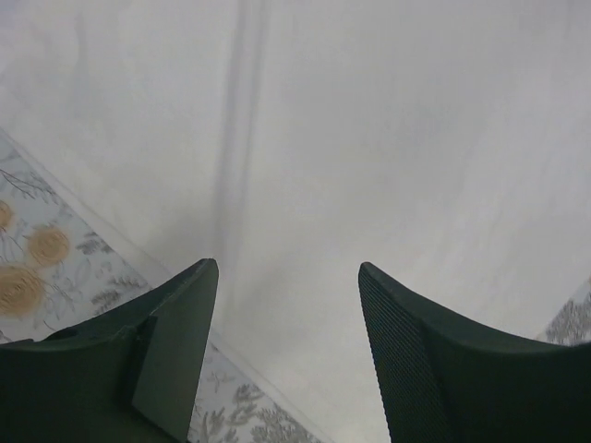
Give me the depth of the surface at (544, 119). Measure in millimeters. Approx. 317mm.
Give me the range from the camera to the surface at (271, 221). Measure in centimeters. Approx. 28.6cm.
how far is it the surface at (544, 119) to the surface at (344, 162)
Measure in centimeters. Approx. 18.8cm.
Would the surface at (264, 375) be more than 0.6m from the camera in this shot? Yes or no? No.
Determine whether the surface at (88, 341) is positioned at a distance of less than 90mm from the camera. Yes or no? Yes.
